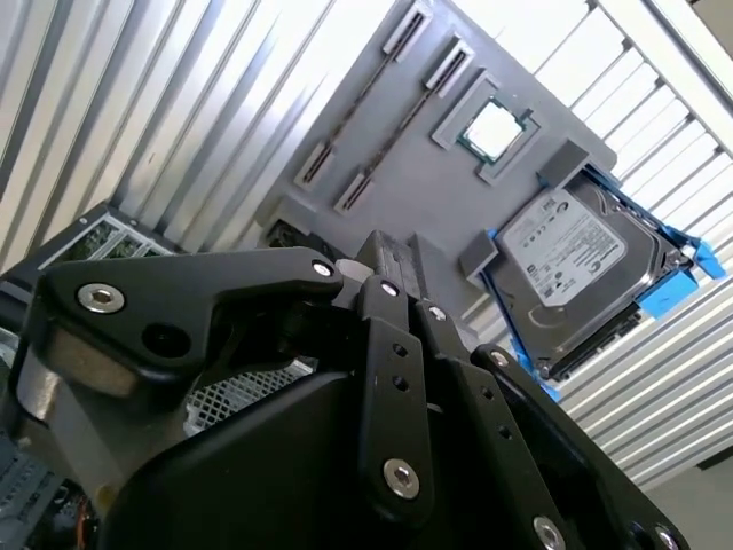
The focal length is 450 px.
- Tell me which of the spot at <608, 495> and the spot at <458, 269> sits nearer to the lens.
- the spot at <608, 495>
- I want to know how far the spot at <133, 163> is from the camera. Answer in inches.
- 13.9 inches
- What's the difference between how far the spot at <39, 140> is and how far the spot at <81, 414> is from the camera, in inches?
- 11.1 inches
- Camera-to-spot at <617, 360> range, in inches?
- 18.1 inches
